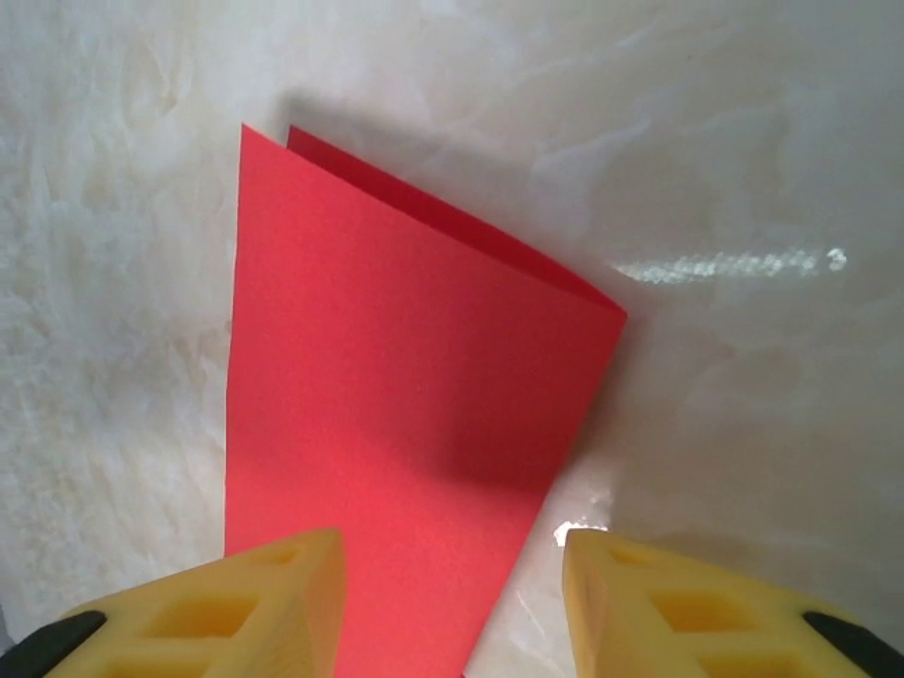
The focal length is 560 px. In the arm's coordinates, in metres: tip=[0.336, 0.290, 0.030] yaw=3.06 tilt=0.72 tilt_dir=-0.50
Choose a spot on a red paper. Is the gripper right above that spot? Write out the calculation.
Red paper: pixel (418, 359)
Spot straight below the gripper: (514, 514)
Error right in the picture ≈ -0.021 m
Error up in the picture ≈ 0.028 m
Picture right, in the arm's axes = (cos(yaw), sin(yaw)) = (cos(3.06), sin(3.06)) = (-0.997, 0.082)
Picture up, in the arm's axes = (-sin(yaw), cos(yaw)) = (-0.082, -0.997)
Move = error right · picture right + error up · picture up = -0.021 · (-0.997, 0.082) + 0.028 · (-0.082, -0.997) = (0.019, -0.030) m
New position = tip + move = (0.336, 0.290) + (0.019, -0.030) = (0.355, 0.260) m
Length of the move = √(0.019² + (-0.030)²) = 0.036 m
Lined up (within 0.02 m)? 0.036 ≥ 0.02, so no
